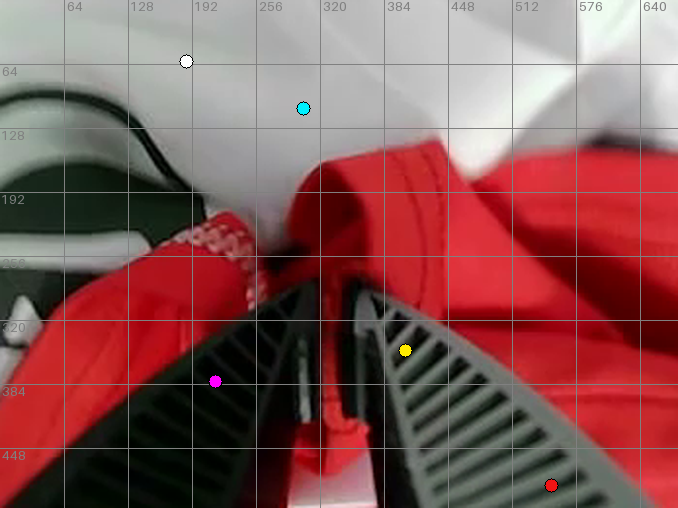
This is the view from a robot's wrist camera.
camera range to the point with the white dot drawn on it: 15 centimeters
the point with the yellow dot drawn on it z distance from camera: 11 centimeters
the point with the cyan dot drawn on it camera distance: 15 centimeters
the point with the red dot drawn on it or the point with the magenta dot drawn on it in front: the point with the red dot drawn on it
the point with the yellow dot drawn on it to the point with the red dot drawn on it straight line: 3 centimeters
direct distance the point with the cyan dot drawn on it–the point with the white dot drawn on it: 2 centimeters
